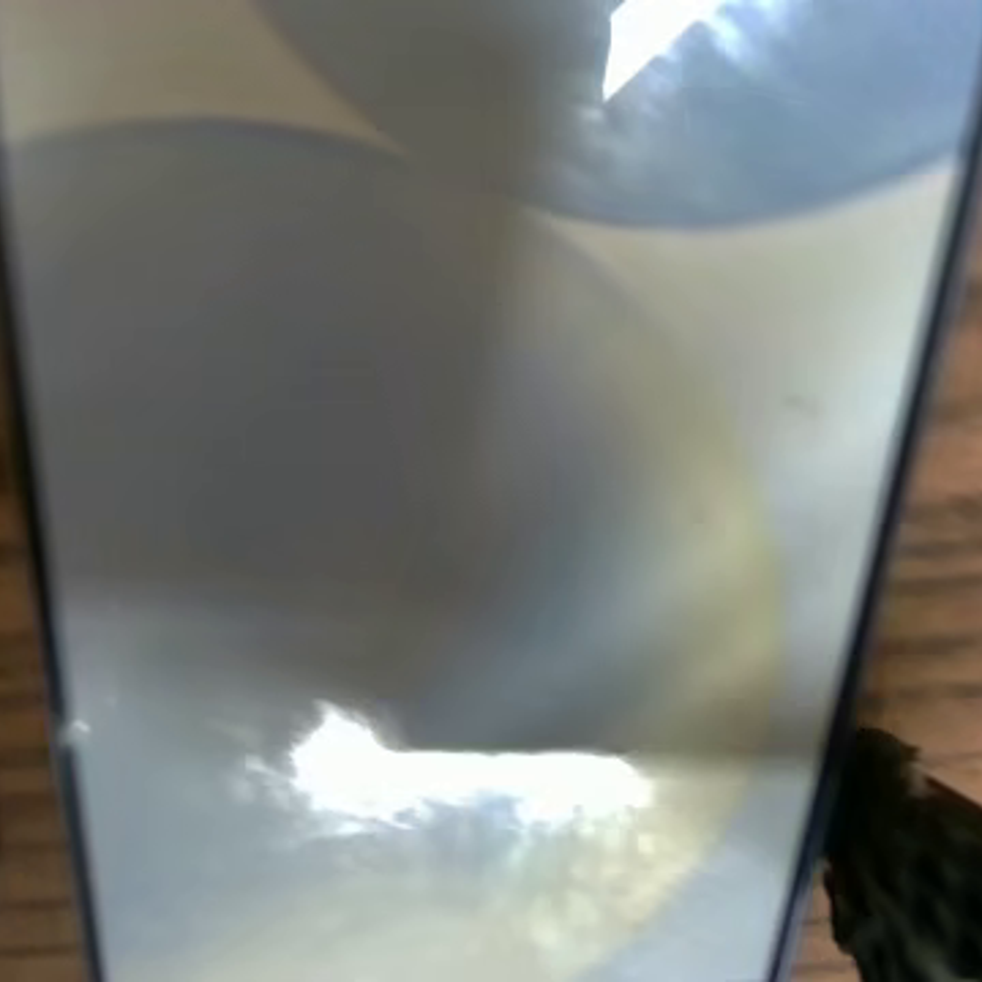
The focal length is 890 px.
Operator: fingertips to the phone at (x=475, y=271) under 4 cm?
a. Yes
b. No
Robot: b
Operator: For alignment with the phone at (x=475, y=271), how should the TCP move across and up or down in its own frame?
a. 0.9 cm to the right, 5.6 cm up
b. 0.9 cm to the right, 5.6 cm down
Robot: a
